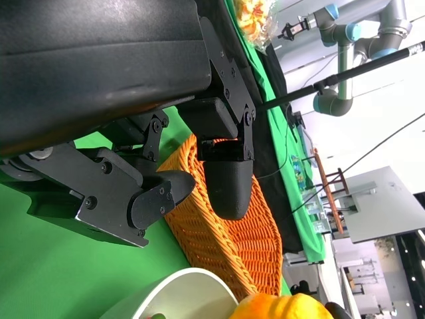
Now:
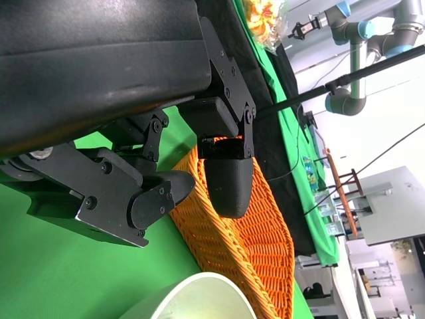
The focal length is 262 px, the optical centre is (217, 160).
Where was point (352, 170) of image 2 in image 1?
[338, 169]
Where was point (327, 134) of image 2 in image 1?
[315, 134]
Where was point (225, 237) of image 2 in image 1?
[215, 231]
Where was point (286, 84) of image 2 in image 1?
[275, 83]
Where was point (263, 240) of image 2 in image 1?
[251, 236]
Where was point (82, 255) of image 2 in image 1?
[71, 248]
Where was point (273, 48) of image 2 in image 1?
[263, 47]
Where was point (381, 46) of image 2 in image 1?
[367, 49]
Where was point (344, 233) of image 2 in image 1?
[330, 231]
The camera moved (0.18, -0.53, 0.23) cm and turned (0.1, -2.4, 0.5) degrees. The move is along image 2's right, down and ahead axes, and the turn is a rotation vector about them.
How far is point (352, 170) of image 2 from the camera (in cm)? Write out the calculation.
In image 1: (338, 169)
Lens distortion: small
With the camera's turn undone = (338, 169) rotated by (-0.1, 2.4, -0.5) degrees = (352, 169)
Parallax in y = 169 − 170 = -1 px, too small to triangulate
Depth ≈ 117.9 cm
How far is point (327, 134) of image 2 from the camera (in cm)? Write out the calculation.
In image 1: (315, 134)
Lens distortion: small
With the camera's turn undone = (315, 134) rotated by (-0.1, 2.4, -0.5) degrees = (327, 133)
Parallax in y = 133 − 134 = -1 px, too small to triangulate
Depth ≈ 188.0 cm
